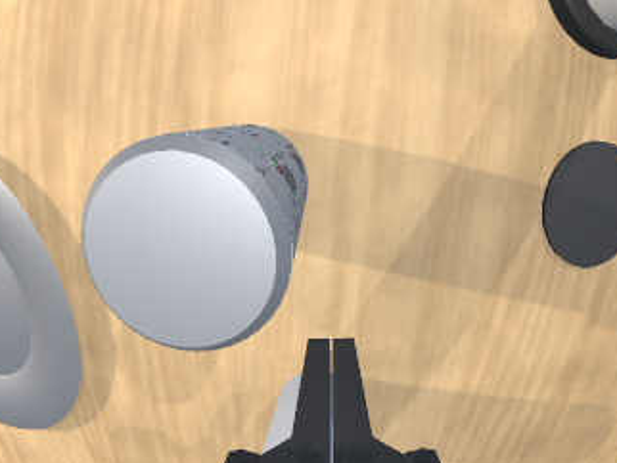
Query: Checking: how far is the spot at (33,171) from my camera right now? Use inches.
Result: About 9 in from the camera.
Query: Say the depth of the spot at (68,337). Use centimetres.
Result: Around 24 cm.
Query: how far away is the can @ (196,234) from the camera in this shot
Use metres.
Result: Roughly 0.10 m from the viewpoint.
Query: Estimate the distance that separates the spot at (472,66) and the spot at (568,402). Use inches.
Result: It's about 11 in.
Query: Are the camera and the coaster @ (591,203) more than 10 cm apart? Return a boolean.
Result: True
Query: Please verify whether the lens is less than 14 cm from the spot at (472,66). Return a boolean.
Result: False
